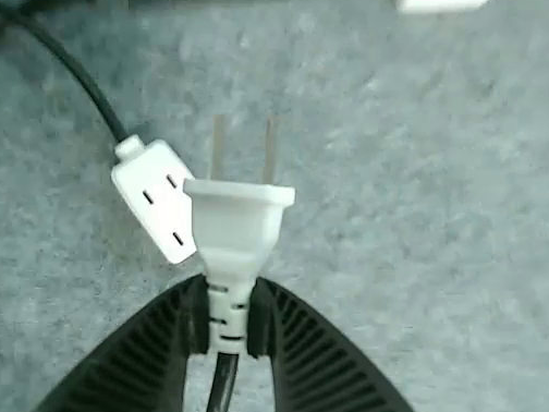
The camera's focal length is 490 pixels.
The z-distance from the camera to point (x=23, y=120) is 213 mm.
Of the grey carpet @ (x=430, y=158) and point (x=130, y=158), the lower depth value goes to point (x=130, y=158).
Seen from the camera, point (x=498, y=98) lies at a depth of 258 mm.
